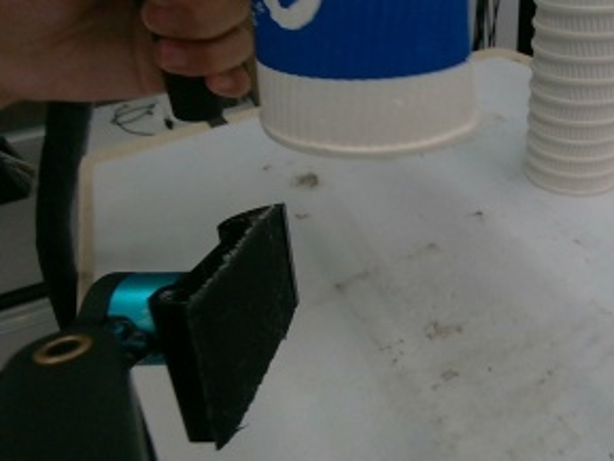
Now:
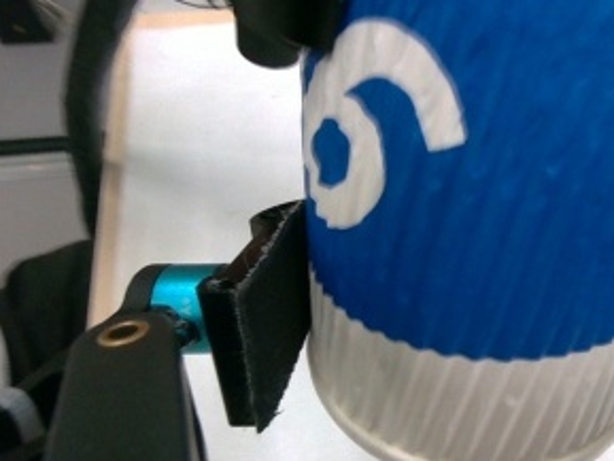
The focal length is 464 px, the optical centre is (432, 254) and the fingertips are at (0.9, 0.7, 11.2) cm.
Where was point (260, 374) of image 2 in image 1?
[219, 389]
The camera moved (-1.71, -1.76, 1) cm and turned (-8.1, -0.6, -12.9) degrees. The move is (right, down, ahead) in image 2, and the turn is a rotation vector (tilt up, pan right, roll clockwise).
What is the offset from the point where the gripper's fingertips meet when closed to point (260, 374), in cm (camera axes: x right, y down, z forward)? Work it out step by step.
In image 1: (219, 389)
Lens distortion: small
Corrected for the turn = (219, 389) rotated by (8.1, 0.6, 12.9) degrees = (213, 272)
Shift in y = 272 - 374 = -102 px
Pixels from centre = 272 - 254 = 18 px
Depth = (focal length * move down - pixels from centre * move ahead) / shift = (464 * (-1.76) - 18 * 1) / (-102) = (-816.64 - 18) / (-102) = -834.64 / (-102) = 8.2 cm
Right of the camera = (x - centre x) * depth / focal length = (260 - 432) * 8.2 / 464 = -3.0 cm
Down from the camera = (y - centre y) * depth / focal length = (374 - 254) * 8.2 / 464 = 2.1 cm
From the fingertips = (right, down, depth) - fingertips = (-3.0, 2.1, 8.2) - (0.9, 0.7, 11.2) = (-3.9, 1.4, -3.0) cm
Between the fingers? maybe
